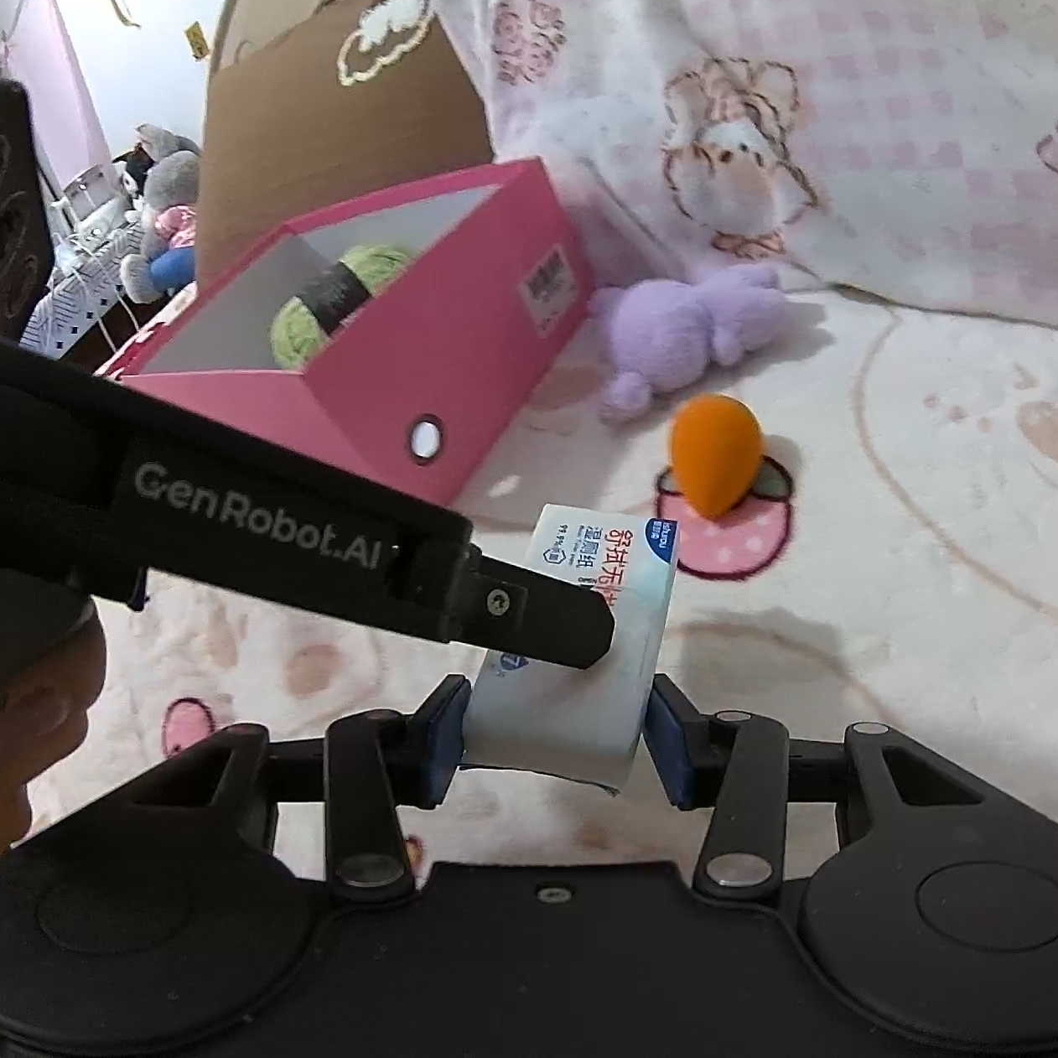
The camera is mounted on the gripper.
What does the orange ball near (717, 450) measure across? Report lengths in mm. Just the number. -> 38
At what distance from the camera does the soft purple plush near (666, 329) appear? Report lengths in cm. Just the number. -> 28.8
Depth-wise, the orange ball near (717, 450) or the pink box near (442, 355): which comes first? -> orange ball
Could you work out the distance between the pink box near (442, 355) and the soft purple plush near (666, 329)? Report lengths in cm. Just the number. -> 11.0
